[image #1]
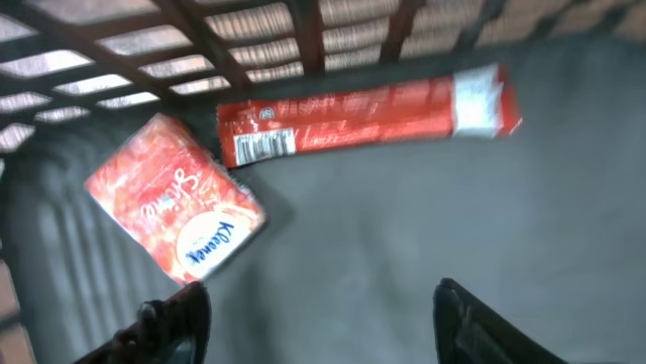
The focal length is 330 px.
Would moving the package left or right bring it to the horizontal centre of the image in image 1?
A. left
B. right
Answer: B
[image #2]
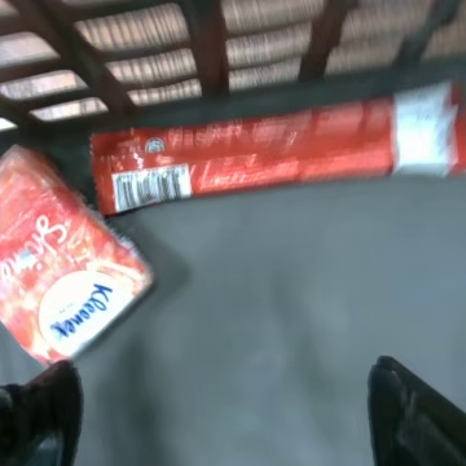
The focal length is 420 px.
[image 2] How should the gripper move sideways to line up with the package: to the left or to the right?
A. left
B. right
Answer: A
